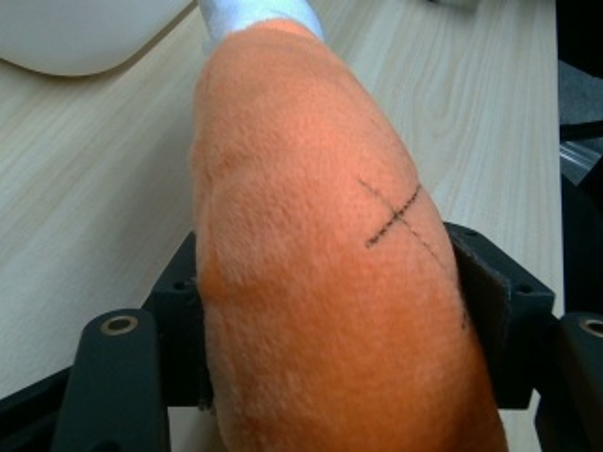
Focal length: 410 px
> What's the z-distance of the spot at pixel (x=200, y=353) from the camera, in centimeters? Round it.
About 7cm.
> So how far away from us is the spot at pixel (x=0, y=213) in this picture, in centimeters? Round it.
About 13cm.
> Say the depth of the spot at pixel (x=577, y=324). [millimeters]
About 67mm.
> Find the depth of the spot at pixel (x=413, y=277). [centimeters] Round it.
About 7cm.
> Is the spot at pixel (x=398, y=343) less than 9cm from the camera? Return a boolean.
True
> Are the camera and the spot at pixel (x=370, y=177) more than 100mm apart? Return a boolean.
False
